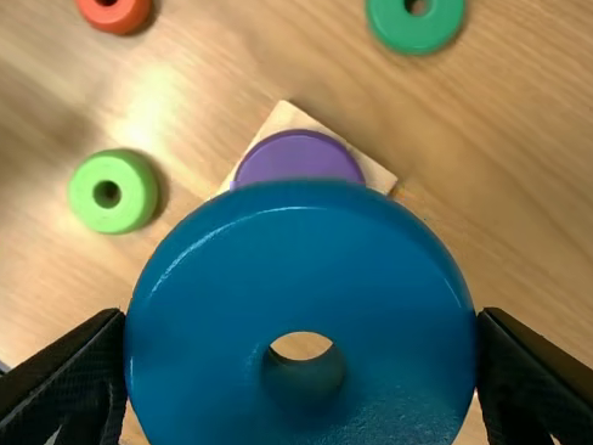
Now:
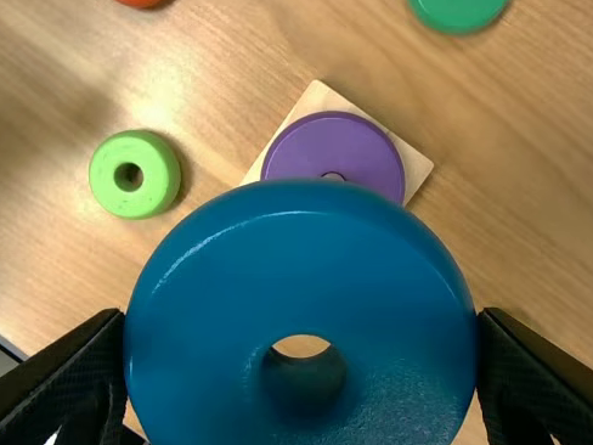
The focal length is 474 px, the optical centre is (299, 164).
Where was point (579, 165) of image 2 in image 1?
[535, 176]
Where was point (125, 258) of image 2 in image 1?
[105, 272]
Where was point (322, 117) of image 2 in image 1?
[290, 135]
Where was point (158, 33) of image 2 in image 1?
[134, 57]
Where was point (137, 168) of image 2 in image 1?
[116, 185]
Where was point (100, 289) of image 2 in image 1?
[81, 303]
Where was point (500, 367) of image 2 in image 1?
on the gripper
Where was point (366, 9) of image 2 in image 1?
[330, 32]
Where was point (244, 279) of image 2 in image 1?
moved
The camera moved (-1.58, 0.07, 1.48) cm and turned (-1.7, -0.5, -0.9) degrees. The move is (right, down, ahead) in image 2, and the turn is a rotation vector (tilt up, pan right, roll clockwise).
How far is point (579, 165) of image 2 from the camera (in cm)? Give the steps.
Match in image 1: (535, 176)
Lens distortion: small
Corrected for the turn = (535, 176) rotated by (1.7, 0.5, 0.9) degrees = (540, 166)
Disparity in x = 540 - 579 = -39 px
Pixels from centre = 540 - 299 = 241 px
Depth = (focal length × move right - pixels from centre × move ahead) / disparity = (474 × (-1.58) - 241 × 1.48) / (-39) = (-748.92 - 356.68) / (-39) = -1105.6 / (-39) = 28.3 cm
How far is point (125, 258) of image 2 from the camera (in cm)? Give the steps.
Match in image 1: (105, 272)
Lens distortion: small
Corrected for the turn = (105, 272) rotated by (1.7, 0.5, 0.9) degrees = (109, 254)
Disparity in x = 109 - 125 = -16 px
Pixels from centre = 109 - 299 = -190 px
Depth = (focal length × move right - pixels from centre × move ahead) / disparity = (474 × (-1.58) - (-190) × 1.48) / (-16) = (-748.92 - (-281.2)) / (-16) = -467.72 / (-16) = 29.2 cm
